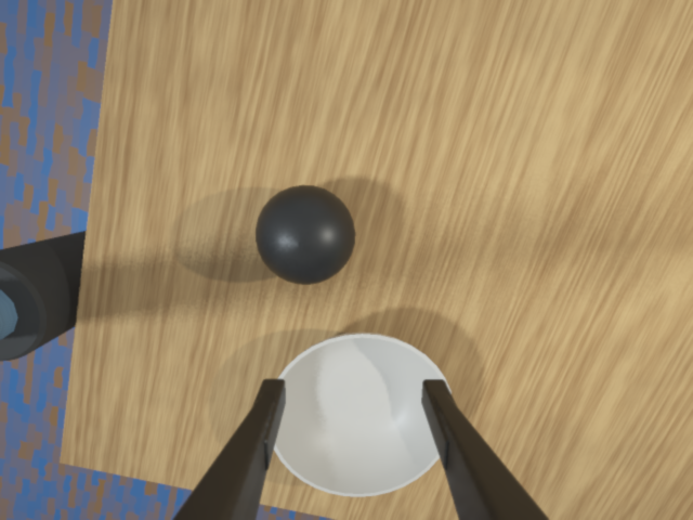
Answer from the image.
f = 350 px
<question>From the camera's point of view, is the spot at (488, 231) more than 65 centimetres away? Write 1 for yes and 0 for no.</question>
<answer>0</answer>
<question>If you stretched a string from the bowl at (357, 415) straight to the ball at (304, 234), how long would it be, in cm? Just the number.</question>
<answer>19.8</answer>
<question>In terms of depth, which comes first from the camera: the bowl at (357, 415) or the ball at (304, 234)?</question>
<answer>ball</answer>
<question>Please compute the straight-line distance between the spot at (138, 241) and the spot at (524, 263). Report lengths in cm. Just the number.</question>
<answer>32.6</answer>
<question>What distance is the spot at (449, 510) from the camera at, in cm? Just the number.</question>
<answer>36.4</answer>
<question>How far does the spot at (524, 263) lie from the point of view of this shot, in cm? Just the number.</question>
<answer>30.3</answer>
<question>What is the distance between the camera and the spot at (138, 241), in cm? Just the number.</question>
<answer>29.1</answer>
